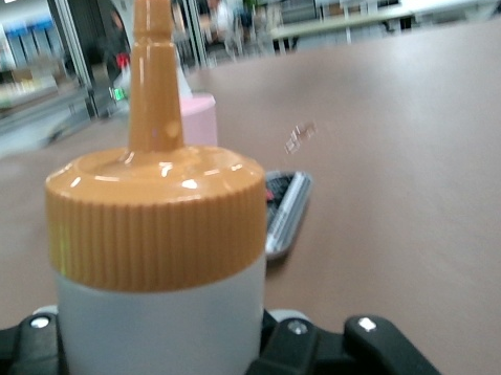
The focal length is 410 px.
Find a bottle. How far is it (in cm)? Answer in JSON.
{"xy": [156, 220], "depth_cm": 8.1}
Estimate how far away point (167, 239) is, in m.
0.08
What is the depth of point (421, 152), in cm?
46.3
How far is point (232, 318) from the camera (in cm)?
9.0
